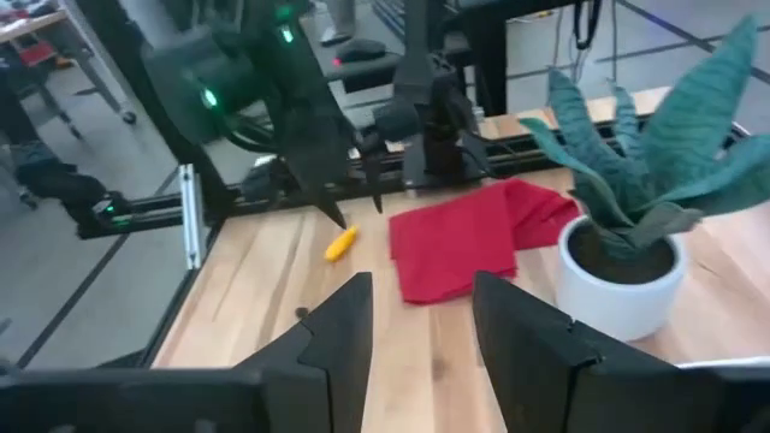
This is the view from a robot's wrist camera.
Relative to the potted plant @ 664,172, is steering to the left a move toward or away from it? Away from
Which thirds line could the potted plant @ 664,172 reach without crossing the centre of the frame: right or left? Right
